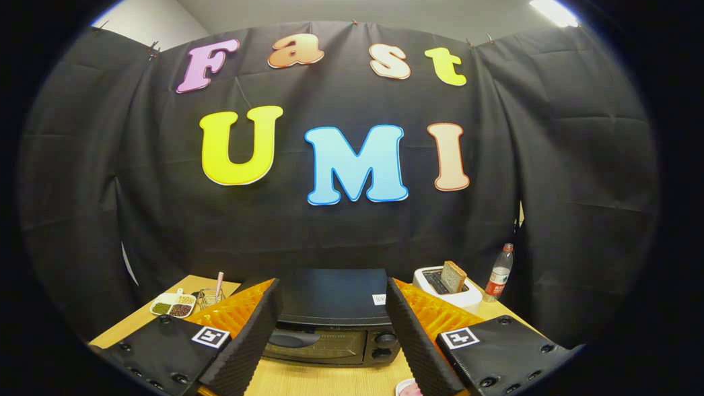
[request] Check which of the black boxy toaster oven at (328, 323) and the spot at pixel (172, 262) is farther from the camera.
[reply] My answer is the spot at pixel (172, 262).
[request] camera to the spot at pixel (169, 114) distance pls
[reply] 0.588 meters from the camera.
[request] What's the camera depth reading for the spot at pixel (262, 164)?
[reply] 0.676 meters.
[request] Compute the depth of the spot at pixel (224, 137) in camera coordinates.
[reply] 0.645 meters or so.
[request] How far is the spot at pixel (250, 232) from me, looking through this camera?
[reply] Roughly 0.692 meters.
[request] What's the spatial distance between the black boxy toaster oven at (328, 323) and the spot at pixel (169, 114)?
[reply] 0.998 meters or so.
